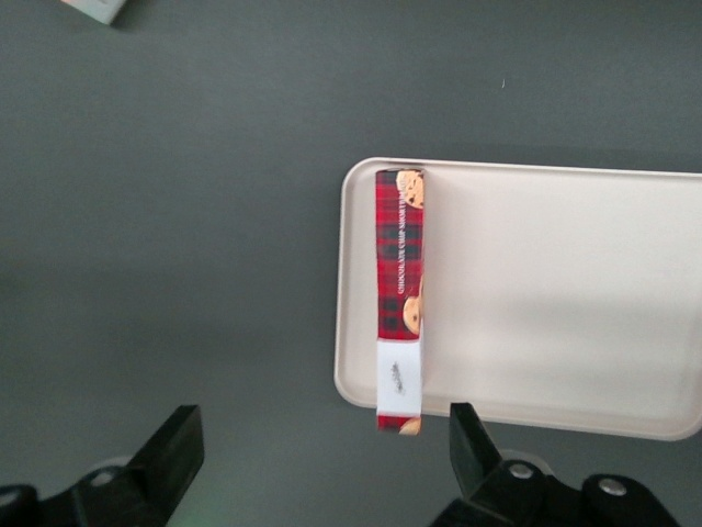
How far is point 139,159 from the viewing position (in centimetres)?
42.9

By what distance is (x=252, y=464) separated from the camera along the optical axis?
480 millimetres

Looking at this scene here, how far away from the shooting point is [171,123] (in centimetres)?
41.8

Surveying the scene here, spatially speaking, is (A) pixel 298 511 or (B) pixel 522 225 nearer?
(B) pixel 522 225

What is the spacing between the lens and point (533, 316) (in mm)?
407

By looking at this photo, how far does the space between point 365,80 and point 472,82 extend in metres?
0.10

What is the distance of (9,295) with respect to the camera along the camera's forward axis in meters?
0.48

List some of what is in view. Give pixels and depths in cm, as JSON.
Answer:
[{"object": "box", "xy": [399, 299], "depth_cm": 36.5}, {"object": "tray", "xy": [570, 296], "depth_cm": 39.9}]

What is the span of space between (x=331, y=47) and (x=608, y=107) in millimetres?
249

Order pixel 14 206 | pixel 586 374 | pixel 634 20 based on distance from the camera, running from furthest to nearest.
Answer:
pixel 14 206, pixel 586 374, pixel 634 20

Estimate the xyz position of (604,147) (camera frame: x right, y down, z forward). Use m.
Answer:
(0.221, -0.107, 0.373)

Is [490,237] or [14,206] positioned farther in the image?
[14,206]

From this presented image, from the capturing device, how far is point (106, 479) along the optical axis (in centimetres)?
10.4

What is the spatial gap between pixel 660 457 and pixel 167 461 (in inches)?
18.98

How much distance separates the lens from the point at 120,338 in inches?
18.55

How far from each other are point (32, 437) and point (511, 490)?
616mm

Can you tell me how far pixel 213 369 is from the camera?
46.3 centimetres

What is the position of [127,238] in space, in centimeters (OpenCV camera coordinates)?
(-23.9, -3.2, 44.7)
